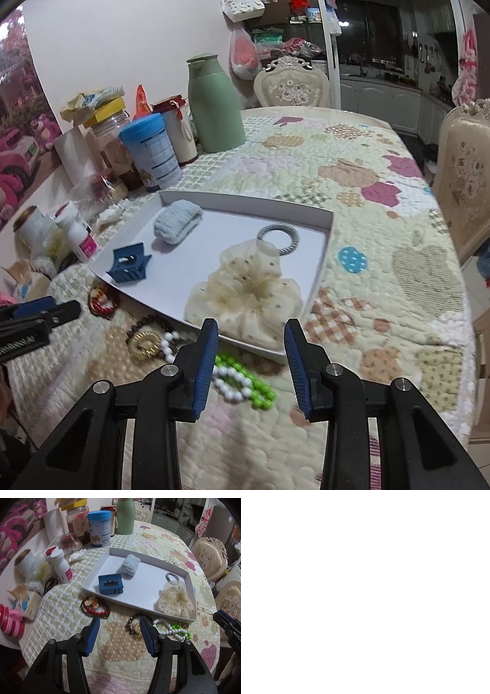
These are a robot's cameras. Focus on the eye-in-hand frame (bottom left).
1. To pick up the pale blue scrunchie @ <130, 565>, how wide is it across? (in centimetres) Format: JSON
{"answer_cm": 5.1}
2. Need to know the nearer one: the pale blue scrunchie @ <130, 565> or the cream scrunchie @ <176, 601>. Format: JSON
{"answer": "cream scrunchie"}
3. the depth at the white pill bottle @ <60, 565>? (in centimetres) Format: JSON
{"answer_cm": 21.8}
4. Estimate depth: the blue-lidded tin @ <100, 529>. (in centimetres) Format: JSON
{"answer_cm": 30.7}
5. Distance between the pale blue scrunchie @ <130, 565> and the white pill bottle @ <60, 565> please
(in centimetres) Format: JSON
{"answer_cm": 20.9}
